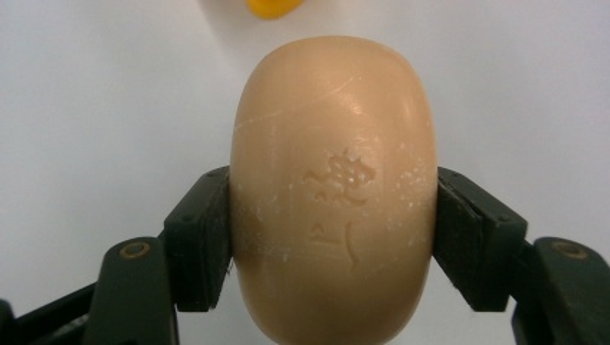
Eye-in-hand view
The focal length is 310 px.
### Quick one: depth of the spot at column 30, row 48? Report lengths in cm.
17.1 cm

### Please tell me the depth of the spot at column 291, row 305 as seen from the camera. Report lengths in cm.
8.1 cm

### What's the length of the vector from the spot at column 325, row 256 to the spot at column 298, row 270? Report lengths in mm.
8 mm

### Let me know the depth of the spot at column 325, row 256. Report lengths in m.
0.076 m

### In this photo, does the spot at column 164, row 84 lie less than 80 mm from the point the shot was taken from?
nope

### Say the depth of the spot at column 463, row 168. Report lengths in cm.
17.8 cm

